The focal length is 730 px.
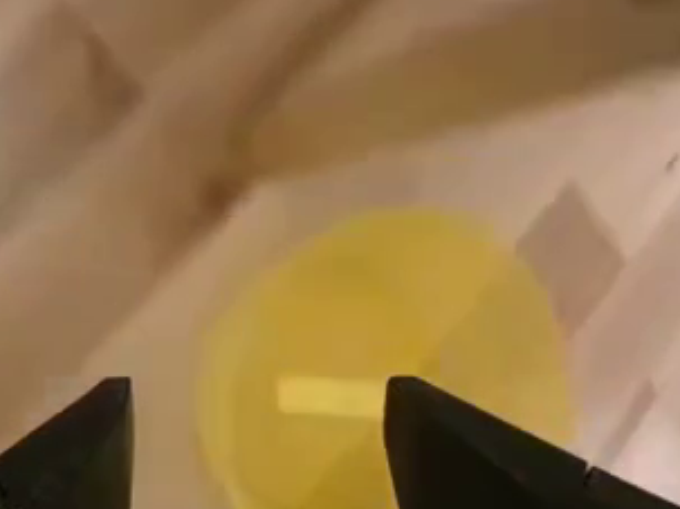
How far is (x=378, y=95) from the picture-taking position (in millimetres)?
291

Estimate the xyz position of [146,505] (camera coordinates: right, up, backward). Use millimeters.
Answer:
(-62, -82, -226)

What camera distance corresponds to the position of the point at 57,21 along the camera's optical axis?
0.703ft

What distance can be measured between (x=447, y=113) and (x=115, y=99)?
0.143 metres

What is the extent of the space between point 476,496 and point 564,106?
0.978 ft

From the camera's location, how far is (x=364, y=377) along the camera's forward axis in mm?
278

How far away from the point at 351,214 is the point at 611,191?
0.151 metres

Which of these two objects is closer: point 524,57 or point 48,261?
point 48,261

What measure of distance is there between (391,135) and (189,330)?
114 mm

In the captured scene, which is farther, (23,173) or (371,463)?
(371,463)

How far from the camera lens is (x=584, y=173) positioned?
0.360 metres

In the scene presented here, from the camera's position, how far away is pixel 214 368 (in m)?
0.243

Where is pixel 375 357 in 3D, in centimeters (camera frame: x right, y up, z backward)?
(1.2, -3.9, -28.2)

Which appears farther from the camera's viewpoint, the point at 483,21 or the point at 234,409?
the point at 483,21

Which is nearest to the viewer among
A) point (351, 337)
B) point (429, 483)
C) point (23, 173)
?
point (429, 483)

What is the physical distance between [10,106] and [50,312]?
0.207ft

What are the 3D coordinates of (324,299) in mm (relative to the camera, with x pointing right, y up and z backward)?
(-7, -17, -270)

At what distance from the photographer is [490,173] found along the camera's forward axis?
324 mm

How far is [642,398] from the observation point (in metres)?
0.377

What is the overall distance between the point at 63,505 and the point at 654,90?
38.6 cm

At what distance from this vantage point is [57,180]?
212mm

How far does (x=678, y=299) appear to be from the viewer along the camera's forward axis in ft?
1.304

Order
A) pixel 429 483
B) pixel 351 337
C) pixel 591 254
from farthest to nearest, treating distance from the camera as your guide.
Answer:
1. pixel 591 254
2. pixel 351 337
3. pixel 429 483
